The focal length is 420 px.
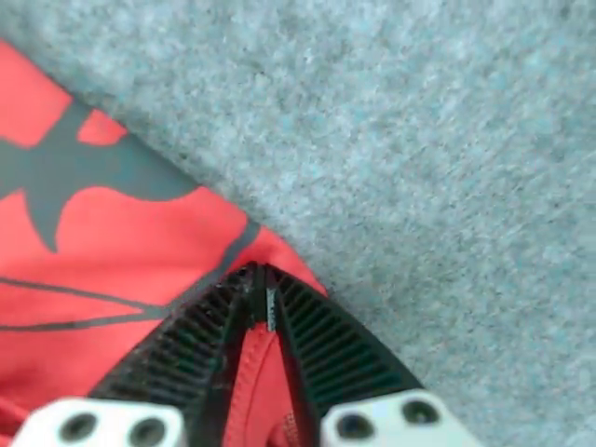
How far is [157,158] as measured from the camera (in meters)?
0.10

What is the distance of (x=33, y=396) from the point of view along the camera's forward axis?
12.3 cm

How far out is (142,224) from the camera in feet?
0.34

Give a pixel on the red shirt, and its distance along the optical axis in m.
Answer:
(103, 233), 0.104 m

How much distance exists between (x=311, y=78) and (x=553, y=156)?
6.8 cm

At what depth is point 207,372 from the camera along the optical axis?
0.288 feet

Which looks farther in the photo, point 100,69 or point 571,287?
point 571,287

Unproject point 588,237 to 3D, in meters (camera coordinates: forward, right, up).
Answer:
(0.123, 0.086, -0.006)

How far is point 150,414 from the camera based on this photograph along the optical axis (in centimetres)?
7.5

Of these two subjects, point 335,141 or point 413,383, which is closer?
point 413,383

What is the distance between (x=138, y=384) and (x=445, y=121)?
93 mm

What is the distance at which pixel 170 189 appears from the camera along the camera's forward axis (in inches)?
4.06

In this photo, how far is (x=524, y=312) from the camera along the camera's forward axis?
132mm

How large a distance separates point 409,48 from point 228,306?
0.250 feet

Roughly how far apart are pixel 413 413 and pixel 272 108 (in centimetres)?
7.3

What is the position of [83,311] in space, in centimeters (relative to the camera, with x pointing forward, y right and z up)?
(11.4, -5.6, -2.5)

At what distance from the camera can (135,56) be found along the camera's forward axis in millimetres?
98
